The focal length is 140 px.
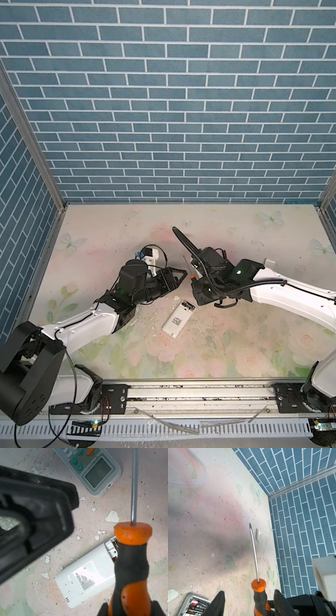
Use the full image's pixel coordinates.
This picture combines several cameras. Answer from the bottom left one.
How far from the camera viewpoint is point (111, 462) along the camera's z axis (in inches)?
7.53

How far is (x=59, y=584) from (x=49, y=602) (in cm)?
5.2

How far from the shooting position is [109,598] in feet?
0.72

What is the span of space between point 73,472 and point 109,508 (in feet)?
0.23

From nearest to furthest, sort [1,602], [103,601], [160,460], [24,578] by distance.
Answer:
[160,460] → [103,601] → [24,578] → [1,602]

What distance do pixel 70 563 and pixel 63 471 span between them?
13.5cm

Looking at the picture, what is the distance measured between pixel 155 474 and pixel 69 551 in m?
0.17

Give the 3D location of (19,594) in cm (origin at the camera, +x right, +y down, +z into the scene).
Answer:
(-10.2, 9.8, 29.3)

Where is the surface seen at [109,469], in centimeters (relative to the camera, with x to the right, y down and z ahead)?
(3.5, -8.0, 19.3)

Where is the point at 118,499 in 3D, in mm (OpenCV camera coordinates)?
(50, -44, 205)

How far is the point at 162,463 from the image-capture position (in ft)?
0.57

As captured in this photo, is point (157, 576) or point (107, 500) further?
point (107, 500)

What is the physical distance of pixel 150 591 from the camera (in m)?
0.19

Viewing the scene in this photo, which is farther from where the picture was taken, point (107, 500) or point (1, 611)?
point (1, 611)

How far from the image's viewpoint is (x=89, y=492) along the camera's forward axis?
20.8 centimetres

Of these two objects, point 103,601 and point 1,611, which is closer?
point 103,601

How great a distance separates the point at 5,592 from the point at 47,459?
0.739 feet

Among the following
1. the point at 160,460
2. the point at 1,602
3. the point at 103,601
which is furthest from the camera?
the point at 1,602

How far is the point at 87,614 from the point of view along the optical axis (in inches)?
9.29

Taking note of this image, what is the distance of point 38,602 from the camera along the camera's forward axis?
0.907ft

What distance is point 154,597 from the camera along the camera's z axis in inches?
7.32

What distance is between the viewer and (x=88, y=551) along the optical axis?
230 millimetres

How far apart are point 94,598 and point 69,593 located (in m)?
0.04
